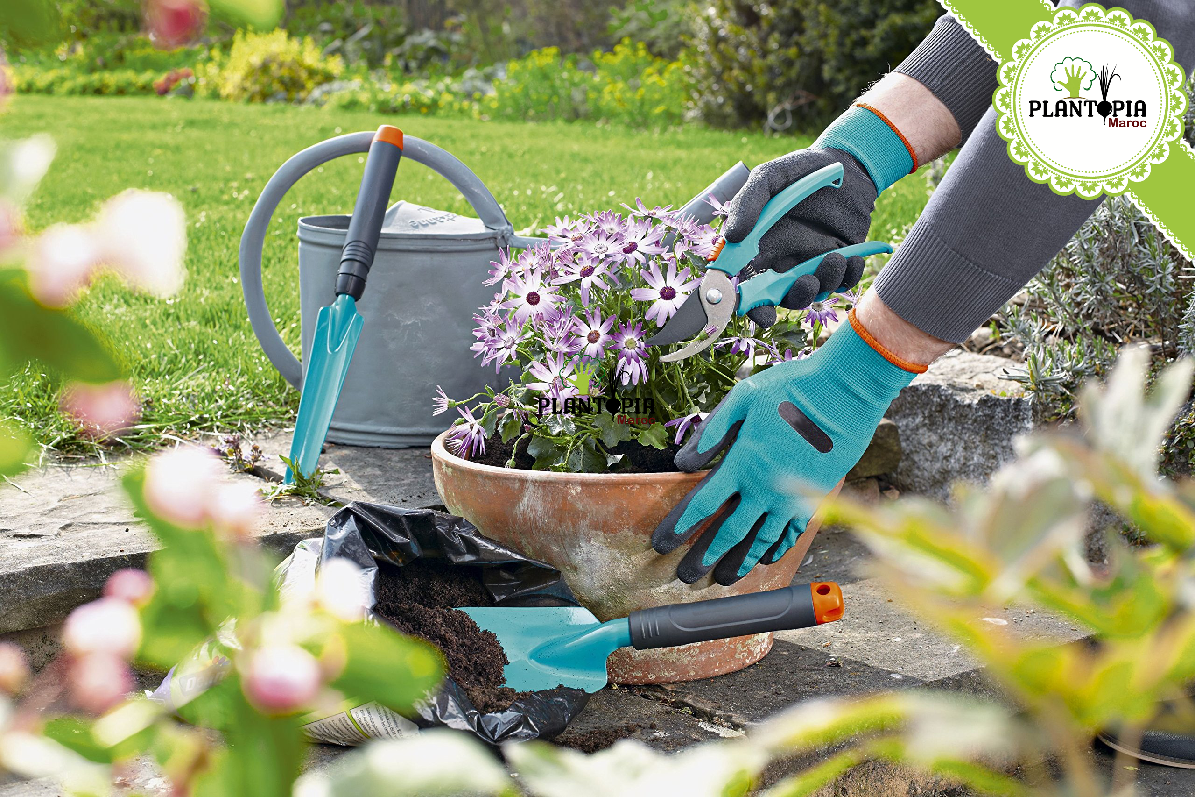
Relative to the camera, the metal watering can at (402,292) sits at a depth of 154.2 centimeters.
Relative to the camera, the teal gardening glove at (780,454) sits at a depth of 115.7 centimeters.
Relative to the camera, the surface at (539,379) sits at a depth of 123.5 centimeters.
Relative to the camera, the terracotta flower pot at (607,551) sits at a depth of 118.0 centimeters.
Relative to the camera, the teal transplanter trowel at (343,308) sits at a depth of 141.1 centimeters.
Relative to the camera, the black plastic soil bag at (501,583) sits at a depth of 121.0 centimeters.
